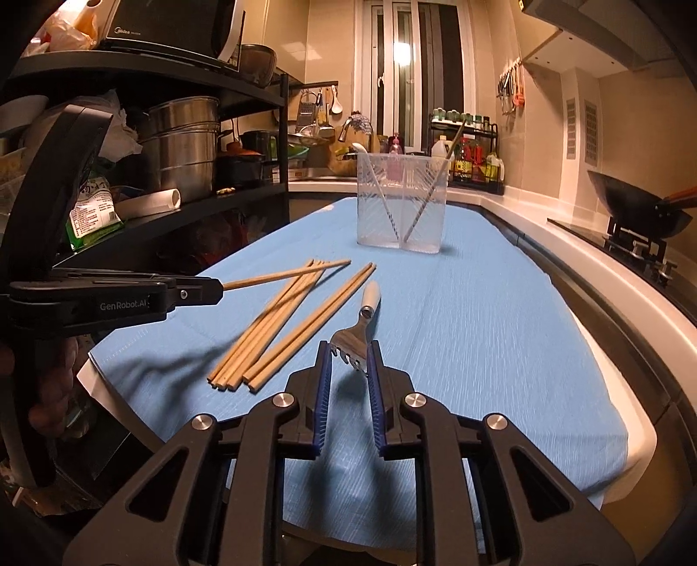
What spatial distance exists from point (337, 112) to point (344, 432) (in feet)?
5.553

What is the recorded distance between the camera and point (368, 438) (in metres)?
0.130

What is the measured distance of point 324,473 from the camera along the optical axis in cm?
11.0

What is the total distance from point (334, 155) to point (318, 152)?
122mm

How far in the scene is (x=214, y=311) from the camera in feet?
0.808

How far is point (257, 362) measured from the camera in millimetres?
179

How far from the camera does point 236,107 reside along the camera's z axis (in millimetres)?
799

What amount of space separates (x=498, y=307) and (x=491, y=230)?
1.373 feet

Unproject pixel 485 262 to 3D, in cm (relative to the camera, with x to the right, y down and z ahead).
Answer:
(22.0, -3.7, 38.8)

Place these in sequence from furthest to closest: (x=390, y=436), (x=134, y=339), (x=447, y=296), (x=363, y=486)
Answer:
1. (x=447, y=296)
2. (x=134, y=339)
3. (x=363, y=486)
4. (x=390, y=436)

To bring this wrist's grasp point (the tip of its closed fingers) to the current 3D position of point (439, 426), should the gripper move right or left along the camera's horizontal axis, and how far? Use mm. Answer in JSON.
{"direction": "right", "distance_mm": 25}

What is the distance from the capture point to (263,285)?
30.3cm

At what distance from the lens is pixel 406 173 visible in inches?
15.22

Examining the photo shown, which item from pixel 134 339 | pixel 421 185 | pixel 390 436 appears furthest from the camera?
pixel 421 185

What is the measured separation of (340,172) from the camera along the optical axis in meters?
1.485

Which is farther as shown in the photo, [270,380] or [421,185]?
[421,185]

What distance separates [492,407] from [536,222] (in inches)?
21.36

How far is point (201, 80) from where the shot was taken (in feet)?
1.462

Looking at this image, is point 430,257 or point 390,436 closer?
point 390,436

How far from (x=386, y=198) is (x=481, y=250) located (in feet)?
0.647

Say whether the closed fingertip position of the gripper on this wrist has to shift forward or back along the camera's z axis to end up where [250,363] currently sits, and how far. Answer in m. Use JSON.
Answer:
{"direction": "forward", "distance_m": 0.049}

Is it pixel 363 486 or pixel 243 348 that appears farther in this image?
pixel 243 348

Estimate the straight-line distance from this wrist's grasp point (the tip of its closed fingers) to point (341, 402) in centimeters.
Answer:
4.4

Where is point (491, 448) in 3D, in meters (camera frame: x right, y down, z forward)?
(0.039, 0.044, 0.055)

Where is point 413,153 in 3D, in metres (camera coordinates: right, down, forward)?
(0.398, -0.807, 1.464)

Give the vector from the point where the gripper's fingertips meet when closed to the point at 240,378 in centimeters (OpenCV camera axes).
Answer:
(-7.4, 2.7, 3.5)

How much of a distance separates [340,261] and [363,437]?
256 millimetres
